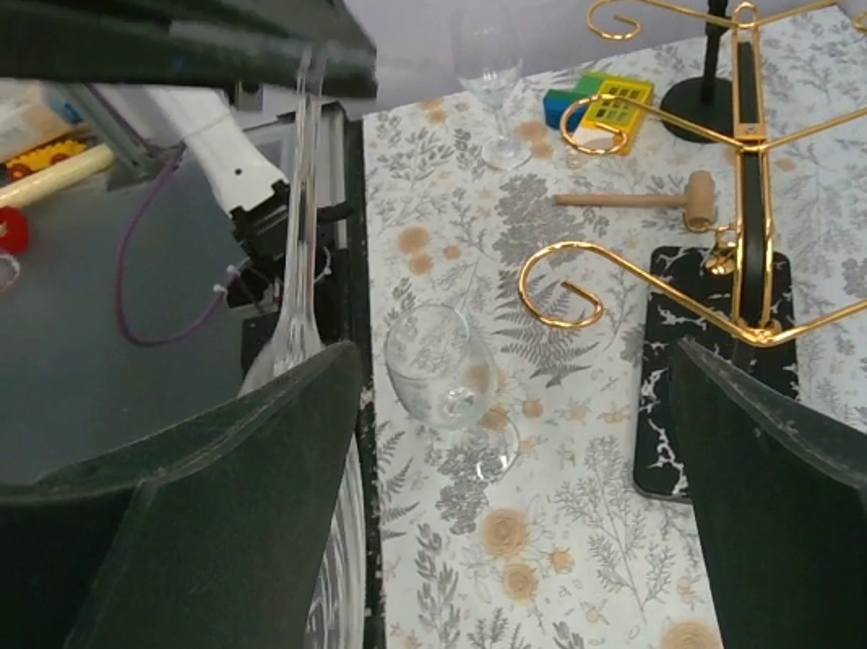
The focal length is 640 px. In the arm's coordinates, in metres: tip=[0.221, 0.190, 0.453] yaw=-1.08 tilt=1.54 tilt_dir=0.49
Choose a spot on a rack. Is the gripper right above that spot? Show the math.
Rack: at (741, 253)
Spot straight below the gripper: (589, 643)
Gap right in the picture ≈ 0.106 m
Gap up in the picture ≈ 0.149 m
Picture right, in the arm's axes = (cos(yaw), sin(yaw)) = (cos(-1.08), sin(-1.08)) = (0.471, -0.882)
Picture up, in the arm's axes = (-sin(yaw), cos(yaw)) = (0.882, 0.471)
Move = gap right * picture right + gap up * picture up = 0.106 * (0.471, -0.882) + 0.149 * (0.882, 0.471) = (0.181, -0.023) m
Target = tip + move = (0.221, 0.190) + (0.181, -0.023) = (0.402, 0.167) m
Length of the move = sqrt(0.181^2 + (-0.023)^2) = 0.182 m
Lined up (within 0.02 m)? 0.182 >= 0.02, so no
